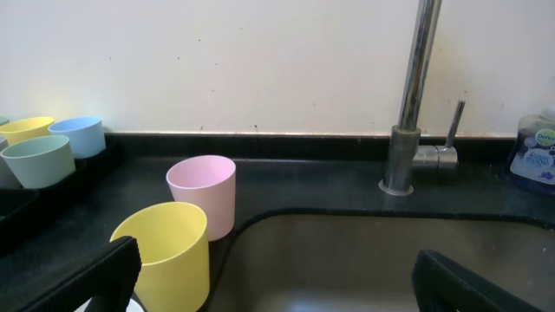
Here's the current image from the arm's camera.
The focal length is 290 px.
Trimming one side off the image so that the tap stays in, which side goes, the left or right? left
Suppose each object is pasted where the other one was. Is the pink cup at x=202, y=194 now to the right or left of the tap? right
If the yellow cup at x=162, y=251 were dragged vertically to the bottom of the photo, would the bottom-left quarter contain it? yes
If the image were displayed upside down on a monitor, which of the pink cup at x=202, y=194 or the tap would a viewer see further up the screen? the pink cup
